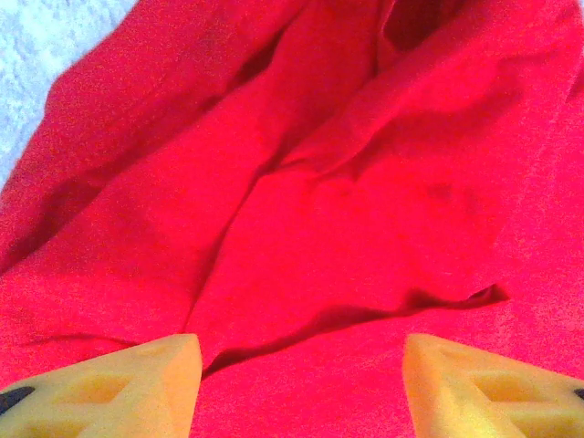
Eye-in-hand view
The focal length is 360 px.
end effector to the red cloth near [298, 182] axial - 50 mm
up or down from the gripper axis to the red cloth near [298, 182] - up
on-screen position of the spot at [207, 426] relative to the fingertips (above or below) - below
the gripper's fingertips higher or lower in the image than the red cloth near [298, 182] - lower
